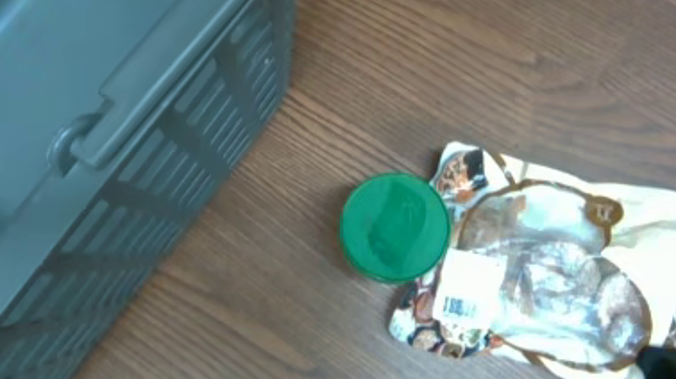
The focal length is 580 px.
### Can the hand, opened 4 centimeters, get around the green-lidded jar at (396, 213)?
no

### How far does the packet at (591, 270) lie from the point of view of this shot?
Maybe 16.2 inches.

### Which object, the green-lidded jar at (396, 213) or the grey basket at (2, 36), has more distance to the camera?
The farther one is the grey basket.

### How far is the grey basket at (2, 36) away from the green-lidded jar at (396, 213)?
Roughly 12.9 inches.

